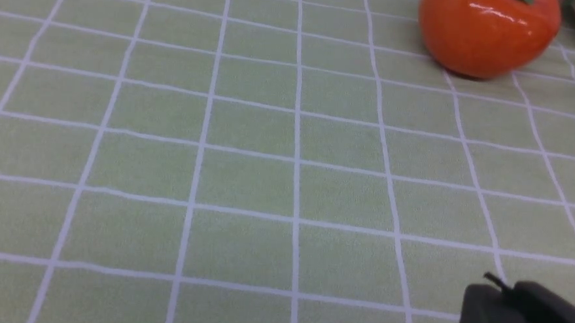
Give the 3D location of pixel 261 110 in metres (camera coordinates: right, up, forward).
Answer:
(-0.014, 0.027, 0.315)

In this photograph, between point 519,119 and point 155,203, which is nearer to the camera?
point 155,203

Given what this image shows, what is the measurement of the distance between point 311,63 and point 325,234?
0.13 meters

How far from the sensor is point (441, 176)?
1.005 ft

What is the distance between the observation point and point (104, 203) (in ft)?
0.82

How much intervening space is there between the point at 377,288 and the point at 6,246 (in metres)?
0.15

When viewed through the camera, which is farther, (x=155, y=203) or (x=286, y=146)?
(x=286, y=146)

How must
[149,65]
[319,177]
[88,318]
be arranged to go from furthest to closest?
[149,65] → [319,177] → [88,318]

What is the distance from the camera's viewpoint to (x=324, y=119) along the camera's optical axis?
1.048 ft

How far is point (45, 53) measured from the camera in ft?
1.03

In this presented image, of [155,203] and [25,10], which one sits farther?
[25,10]

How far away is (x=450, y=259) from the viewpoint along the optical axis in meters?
0.27

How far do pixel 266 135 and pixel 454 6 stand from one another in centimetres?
13.9

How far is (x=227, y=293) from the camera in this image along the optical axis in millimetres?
231

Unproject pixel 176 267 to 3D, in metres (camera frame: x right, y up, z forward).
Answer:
(-0.044, -0.042, 0.234)

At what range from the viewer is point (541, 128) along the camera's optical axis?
35.5 cm

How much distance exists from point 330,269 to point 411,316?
3.8 cm

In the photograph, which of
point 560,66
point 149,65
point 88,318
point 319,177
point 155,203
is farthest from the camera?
point 560,66

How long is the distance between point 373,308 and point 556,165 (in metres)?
0.16

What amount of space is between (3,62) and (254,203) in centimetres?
15.1

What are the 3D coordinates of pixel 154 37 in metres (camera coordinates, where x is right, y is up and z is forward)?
(-0.077, 0.072, 0.342)

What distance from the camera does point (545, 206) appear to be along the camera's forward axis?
0.31m

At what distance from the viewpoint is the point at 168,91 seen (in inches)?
12.23
